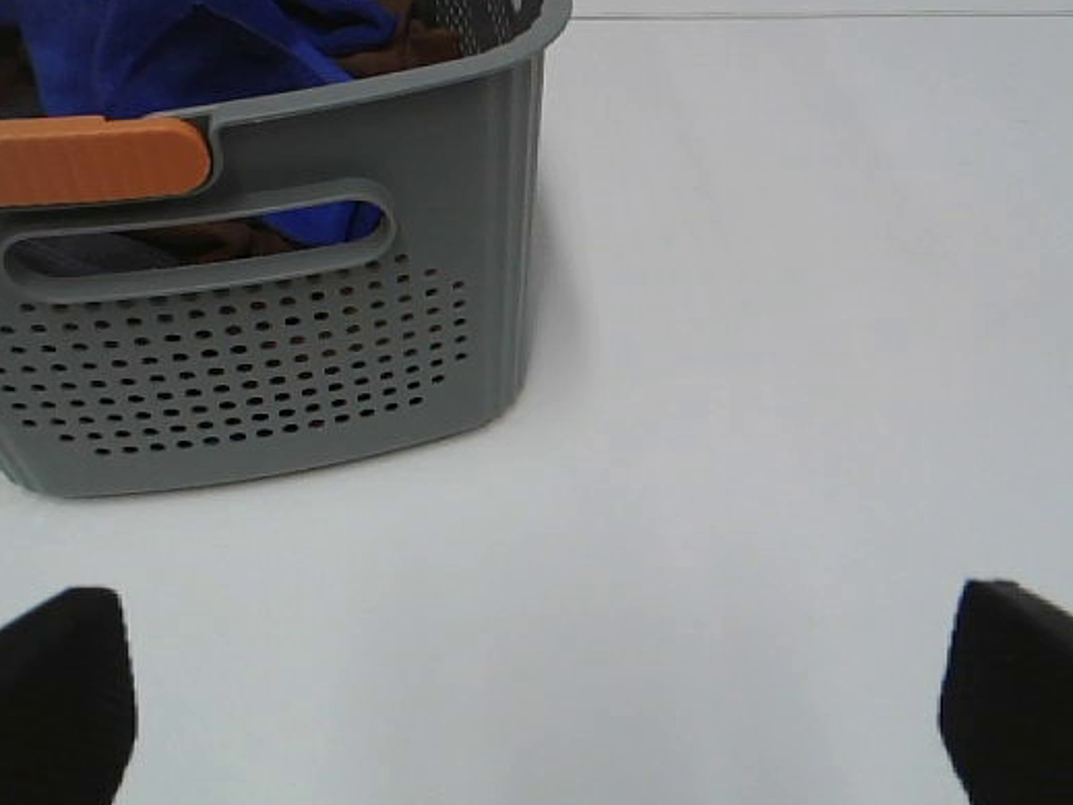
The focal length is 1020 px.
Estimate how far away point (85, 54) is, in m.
0.503
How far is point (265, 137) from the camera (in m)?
0.299
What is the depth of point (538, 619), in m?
0.401
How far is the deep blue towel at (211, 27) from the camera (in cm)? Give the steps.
Real size ≈ 18.3 cm
Endpoints: (19, 27), (393, 27)
Size in the image = 393 - 19 = 374 px
Depth = focal length · real size / size in the image = 1020 · 18.3 / 374 = 49.9 cm
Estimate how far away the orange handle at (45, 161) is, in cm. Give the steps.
Real size ≈ 2.4 cm
Endpoints: (44, 119), (47, 204)
Size in the image = √((47 - 44)² + (204 - 119)²) = 85 px
Depth = focal length · real size / size in the image = 1020 · 2.4 / 85 = 28.8 cm
